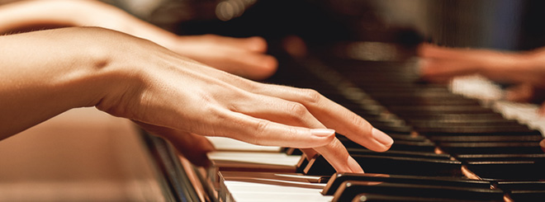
Input: depth of the piano key located at (401, 180)
Report lengths in mm. Answer in JSON.
Output: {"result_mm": 461}
Input: I want to know how far the spot at (135, 75) is from the camera. Report lengths in mm. Answer in JSON.
Output: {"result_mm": 470}
Input: Which of the spot at (119, 97) and the spot at (203, 148) is at the front, depth-wise? Answer in JSON.
Output: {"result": "spot at (119, 97)"}
Input: Can you tell how far the spot at (536, 168) is from the camera in mm? Answer in JSON.
Output: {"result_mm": 507}
